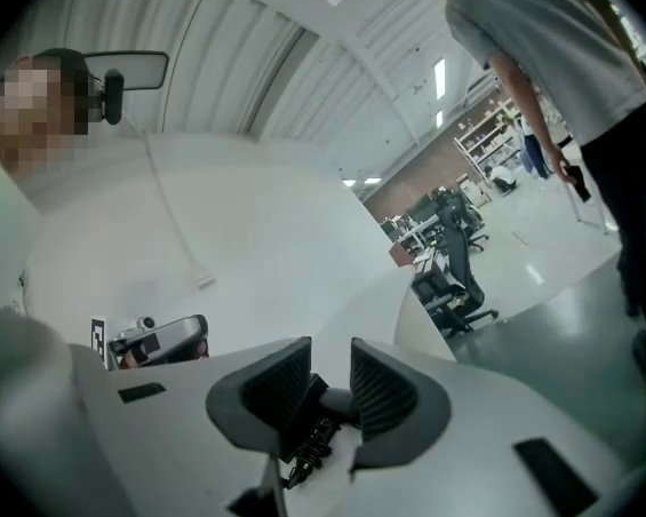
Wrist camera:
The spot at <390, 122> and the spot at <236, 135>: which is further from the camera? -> The spot at <390, 122>, by depth.
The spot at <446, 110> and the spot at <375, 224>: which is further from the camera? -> The spot at <446, 110>, by depth.
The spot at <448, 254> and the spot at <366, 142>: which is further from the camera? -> The spot at <366, 142>, by depth.
